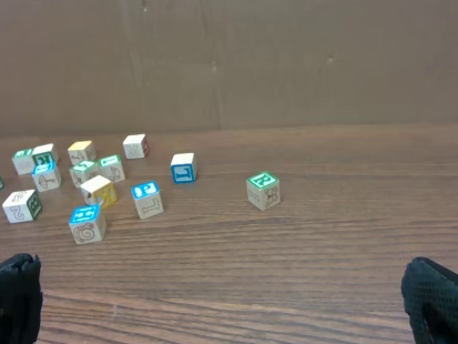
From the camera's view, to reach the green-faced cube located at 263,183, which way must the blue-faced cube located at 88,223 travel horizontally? right
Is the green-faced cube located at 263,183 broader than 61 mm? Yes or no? No.
